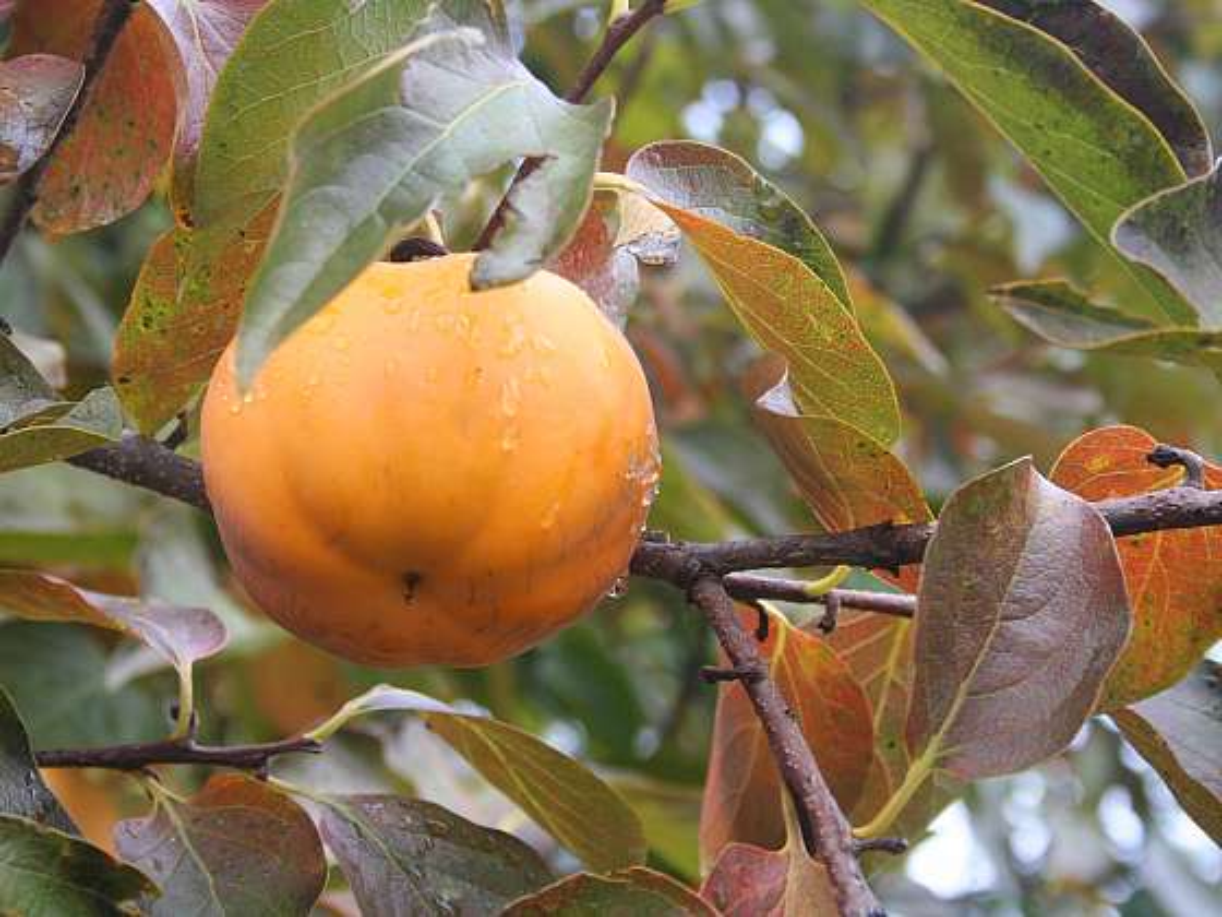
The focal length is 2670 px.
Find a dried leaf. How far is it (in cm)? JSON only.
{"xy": [749, 743], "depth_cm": 49.9}
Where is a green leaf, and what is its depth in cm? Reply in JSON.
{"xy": [522, 778], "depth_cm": 49.9}
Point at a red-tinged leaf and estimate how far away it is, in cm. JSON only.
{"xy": [1013, 625], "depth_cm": 43.8}
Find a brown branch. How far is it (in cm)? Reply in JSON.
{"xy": [180, 754], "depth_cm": 47.0}
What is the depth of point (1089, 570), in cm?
42.7
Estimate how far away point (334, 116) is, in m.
0.36
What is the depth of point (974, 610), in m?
0.44
